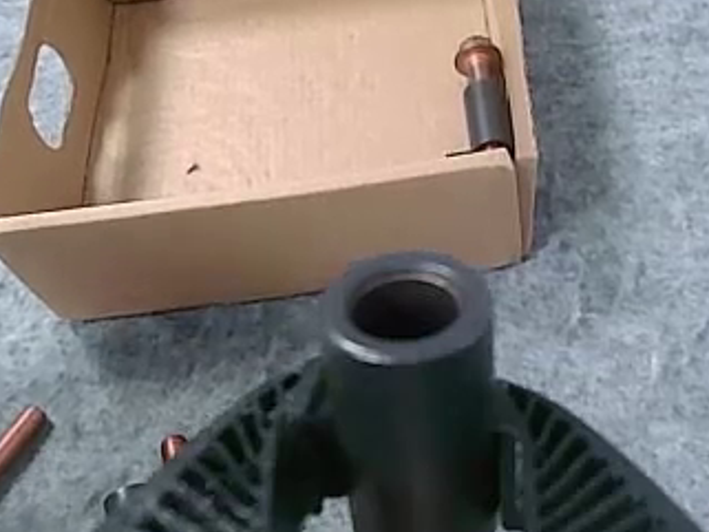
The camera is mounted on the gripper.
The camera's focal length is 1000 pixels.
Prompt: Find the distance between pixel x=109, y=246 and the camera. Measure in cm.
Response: around 36.3 centimetres

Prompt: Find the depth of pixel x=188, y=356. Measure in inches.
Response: around 15.5 inches

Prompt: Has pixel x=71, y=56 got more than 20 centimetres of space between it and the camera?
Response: yes

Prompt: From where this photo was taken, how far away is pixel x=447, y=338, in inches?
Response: around 4.5 inches

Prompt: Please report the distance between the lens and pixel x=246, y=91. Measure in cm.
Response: around 45.8 centimetres

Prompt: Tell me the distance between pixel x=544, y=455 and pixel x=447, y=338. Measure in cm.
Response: around 1.9 centimetres

